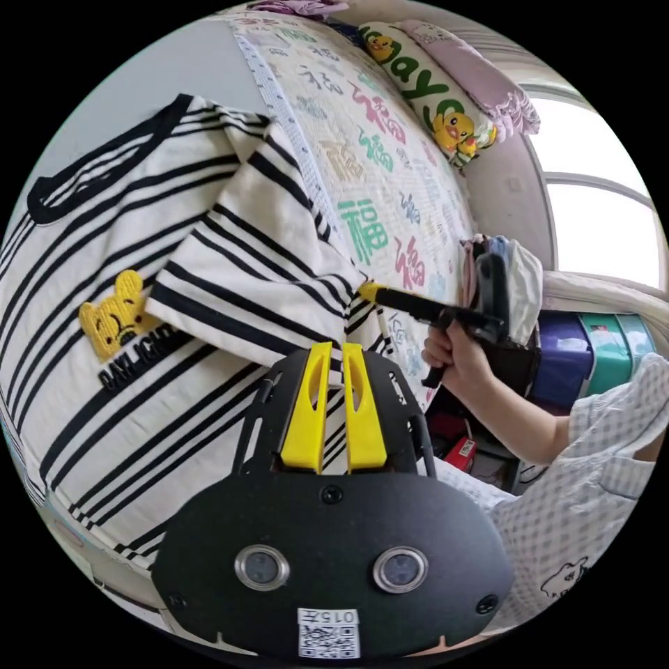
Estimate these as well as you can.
Prompt: Give the 3D distance separating the spot at pixel [260, 258] and the spot at pixel [309, 257].
Response: approx 0.05 metres

Prompt: Can you tell how far the spot at pixel [393, 336] is from the camera?
Response: Roughly 0.33 metres.

Prompt: What distance is the spot at pixel [260, 258] from the camera at?
Response: I'd estimate 0.16 metres.

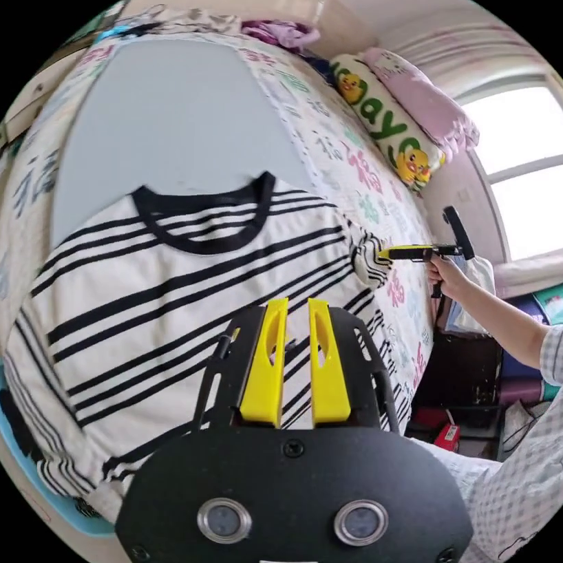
Prompt: Give the 3D distance separating the spot at pixel [233, 172] and the spot at pixel [413, 184].
Response: approx 1.29 metres

Prompt: Can you tell how far the spot at pixel [233, 172] is from the camera?
Response: Roughly 0.29 metres.

Prompt: What distance is the spot at pixel [427, 155] from the camera at?
Response: I'd estimate 0.70 metres.

